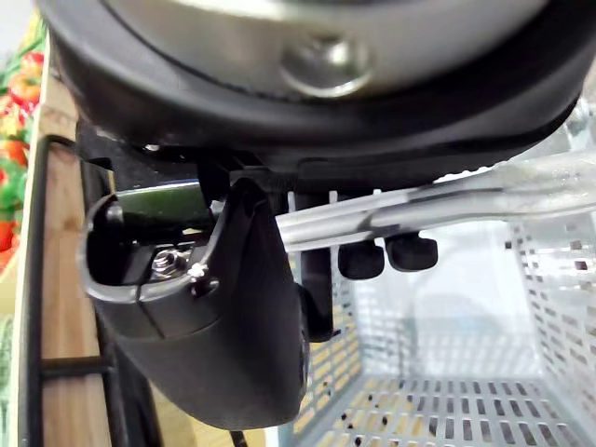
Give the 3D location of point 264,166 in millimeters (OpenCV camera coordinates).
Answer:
(-9, -14, 66)

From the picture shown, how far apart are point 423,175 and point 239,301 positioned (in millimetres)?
59

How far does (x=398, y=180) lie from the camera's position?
0.270ft

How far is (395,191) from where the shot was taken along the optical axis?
0.100 meters

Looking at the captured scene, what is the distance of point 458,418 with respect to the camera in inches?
9.35

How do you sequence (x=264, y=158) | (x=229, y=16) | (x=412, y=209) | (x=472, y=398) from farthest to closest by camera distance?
(x=472, y=398) → (x=412, y=209) → (x=264, y=158) → (x=229, y=16)

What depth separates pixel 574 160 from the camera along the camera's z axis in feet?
0.275

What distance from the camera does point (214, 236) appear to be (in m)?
0.051

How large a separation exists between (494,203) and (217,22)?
8.8cm

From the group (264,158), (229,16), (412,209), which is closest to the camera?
(229,16)

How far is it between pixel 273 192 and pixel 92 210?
0.050 meters

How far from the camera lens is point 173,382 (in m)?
0.057

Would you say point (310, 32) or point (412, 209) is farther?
point (412, 209)

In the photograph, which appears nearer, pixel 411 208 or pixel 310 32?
pixel 310 32

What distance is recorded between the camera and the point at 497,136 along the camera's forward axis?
2.25 inches

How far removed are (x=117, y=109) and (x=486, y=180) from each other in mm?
100

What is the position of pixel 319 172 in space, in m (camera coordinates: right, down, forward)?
(0.004, -0.014, 0.073)

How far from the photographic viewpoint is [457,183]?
0.302 feet

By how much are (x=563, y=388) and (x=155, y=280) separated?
0.328 m

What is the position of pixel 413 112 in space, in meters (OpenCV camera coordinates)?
(0.020, -0.021, 0.050)

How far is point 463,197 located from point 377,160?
0.043 m

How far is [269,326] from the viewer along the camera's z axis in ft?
0.204

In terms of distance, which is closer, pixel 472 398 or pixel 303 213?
pixel 303 213
